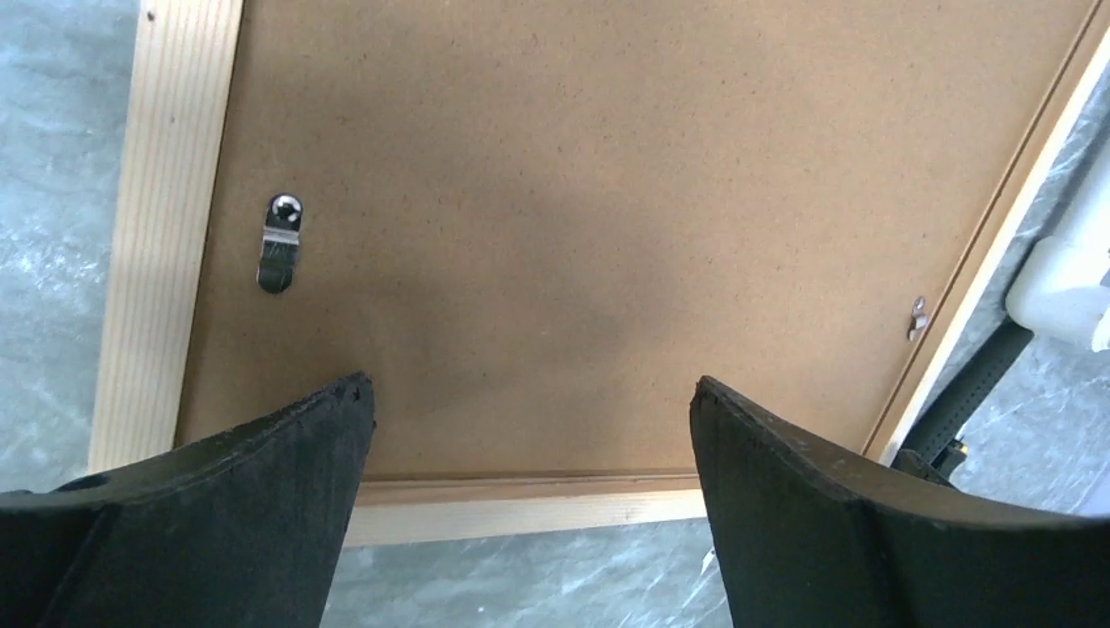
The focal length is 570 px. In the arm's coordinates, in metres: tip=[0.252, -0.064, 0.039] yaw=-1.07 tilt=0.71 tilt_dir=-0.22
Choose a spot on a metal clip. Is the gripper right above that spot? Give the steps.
Metal clip: pixel (283, 215)
Spot straight below the gripper: (487, 343)
Gap right in the image ≈ -0.051 m
Gap up in the image ≈ 0.045 m
Image right, in the arm's axes = (cos(yaw), sin(yaw)) = (cos(-1.07), sin(-1.07)) = (0.480, -0.877)
Image up, in the arm's axes = (-sin(yaw), cos(yaw)) = (0.877, 0.480)
Move = gap right × image right + gap up × image up = -0.051 × (0.480, -0.877) + 0.045 × (0.877, 0.480) = (0.015, 0.066) m
Goal = tip + move = (0.252, -0.064) + (0.015, 0.066) = (0.267, 0.002) m
Distance to move = √(0.015² + 0.066²) = 0.068 m
Lined up (within 0.02 m)? 0.068 ≥ 0.02, so no
